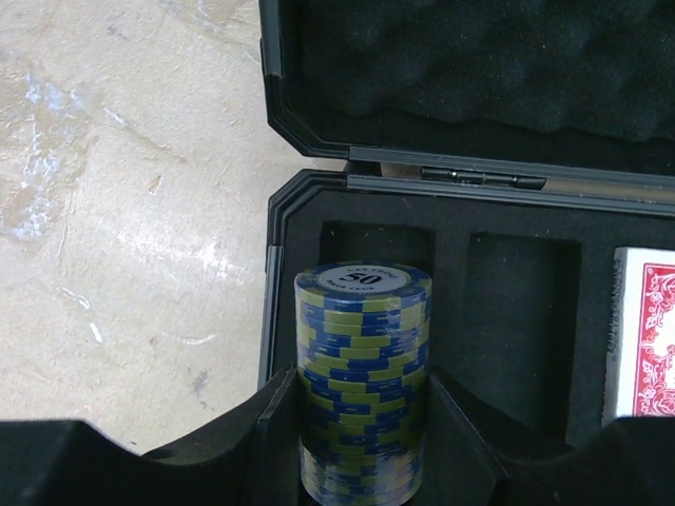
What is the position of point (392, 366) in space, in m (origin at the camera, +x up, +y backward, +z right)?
(-0.030, -0.120, 0.015)

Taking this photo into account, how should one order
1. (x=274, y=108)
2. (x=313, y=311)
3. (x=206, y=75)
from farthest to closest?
1. (x=206, y=75)
2. (x=274, y=108)
3. (x=313, y=311)

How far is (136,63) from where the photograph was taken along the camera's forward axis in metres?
0.216

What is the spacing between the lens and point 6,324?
22.1 centimetres

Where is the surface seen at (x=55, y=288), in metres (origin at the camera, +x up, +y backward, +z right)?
(-0.016, -0.219, -0.130)

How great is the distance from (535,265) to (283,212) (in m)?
0.099

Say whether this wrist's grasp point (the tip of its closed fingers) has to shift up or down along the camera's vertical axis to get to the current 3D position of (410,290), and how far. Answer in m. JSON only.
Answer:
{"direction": "up", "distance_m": 0.028}

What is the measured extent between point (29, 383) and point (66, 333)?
0.096 ft

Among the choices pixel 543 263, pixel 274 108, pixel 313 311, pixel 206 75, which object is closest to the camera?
pixel 313 311

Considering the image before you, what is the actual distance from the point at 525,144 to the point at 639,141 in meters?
0.042

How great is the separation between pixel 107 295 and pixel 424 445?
0.530ft

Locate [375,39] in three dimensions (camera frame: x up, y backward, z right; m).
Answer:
(0.067, -0.143, 0.012)

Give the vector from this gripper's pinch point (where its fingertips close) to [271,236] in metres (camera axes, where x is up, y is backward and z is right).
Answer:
(0.043, -0.015, -0.031)

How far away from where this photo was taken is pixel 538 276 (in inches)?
6.89

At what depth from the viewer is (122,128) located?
21.7 centimetres

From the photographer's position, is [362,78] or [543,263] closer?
[362,78]

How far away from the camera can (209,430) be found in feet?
0.284

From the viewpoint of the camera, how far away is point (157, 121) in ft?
0.708

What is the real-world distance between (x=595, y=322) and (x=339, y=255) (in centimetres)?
9.6

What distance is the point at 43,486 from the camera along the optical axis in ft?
0.103

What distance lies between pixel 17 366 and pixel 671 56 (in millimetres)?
290

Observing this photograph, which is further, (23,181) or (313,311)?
(23,181)

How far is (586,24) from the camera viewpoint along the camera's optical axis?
135mm

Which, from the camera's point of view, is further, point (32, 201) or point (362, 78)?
point (32, 201)

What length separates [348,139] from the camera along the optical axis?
6.03 inches

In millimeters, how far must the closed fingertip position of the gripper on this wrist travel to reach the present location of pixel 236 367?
89

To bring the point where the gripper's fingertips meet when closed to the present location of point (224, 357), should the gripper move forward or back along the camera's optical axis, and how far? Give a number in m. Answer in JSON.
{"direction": "forward", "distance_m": 0.069}
